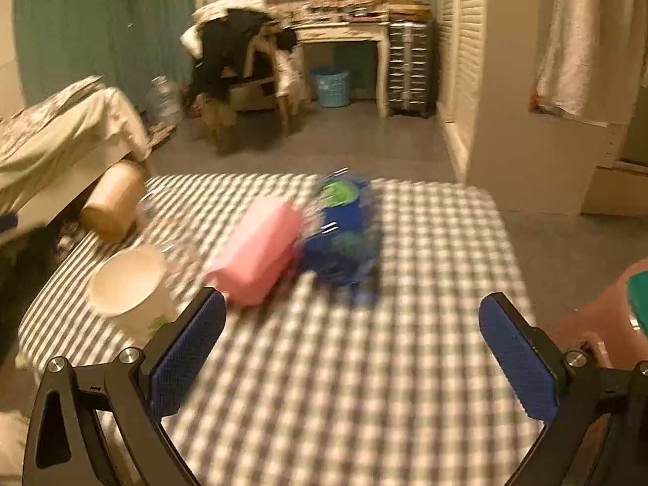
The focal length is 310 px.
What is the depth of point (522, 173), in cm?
105.9
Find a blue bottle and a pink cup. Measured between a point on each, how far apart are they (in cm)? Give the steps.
Blue bottle: pixel (344, 238), depth ≈ 24.1 cm
Pink cup: pixel (258, 258), depth ≈ 23.9 cm
Offset across the image ≈ 7.3 cm
Depth offset = 24.1 - 23.9 = 0.2 cm
Distance = √(offset across the image² + depth offset²) = √(7.3² + 0.2²) = 7.3 cm
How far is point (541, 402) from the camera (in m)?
0.056
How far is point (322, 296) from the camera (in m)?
0.259
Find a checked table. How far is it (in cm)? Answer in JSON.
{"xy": [354, 391], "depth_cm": 18.4}
